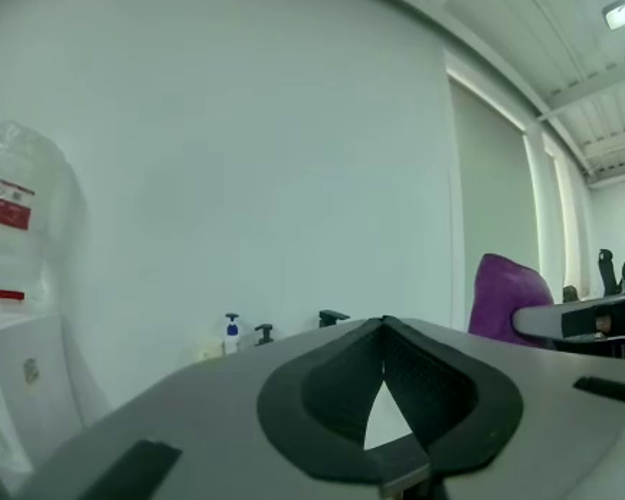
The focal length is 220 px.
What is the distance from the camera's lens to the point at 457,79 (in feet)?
3.535

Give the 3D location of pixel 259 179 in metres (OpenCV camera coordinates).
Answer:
(-0.178, -0.224, 0.700)

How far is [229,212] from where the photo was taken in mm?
683

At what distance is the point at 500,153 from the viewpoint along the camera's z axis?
46.78 inches

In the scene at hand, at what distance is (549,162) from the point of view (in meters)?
1.466

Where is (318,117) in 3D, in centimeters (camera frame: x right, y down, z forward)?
(0.4, -49.5, 73.3)

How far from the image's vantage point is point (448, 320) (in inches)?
34.94

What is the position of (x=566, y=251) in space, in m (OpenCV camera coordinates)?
(2.933, 0.195, 1.500)

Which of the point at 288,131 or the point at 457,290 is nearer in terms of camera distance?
the point at 288,131

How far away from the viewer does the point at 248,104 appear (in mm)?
676

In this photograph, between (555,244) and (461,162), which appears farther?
(555,244)

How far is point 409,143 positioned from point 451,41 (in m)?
1.224

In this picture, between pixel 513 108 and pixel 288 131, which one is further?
pixel 513 108

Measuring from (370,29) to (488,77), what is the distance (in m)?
1.238

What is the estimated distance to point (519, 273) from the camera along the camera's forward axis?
16.0 centimetres

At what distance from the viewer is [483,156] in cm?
112.5

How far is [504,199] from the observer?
1.184 meters

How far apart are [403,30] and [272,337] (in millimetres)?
1702

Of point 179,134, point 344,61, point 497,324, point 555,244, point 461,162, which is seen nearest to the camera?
point 497,324

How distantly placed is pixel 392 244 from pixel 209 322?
0.685 metres

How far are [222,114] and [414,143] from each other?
80.0 centimetres

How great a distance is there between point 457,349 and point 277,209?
688mm

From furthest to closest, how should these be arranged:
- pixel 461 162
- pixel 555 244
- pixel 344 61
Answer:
pixel 555 244 > pixel 461 162 > pixel 344 61
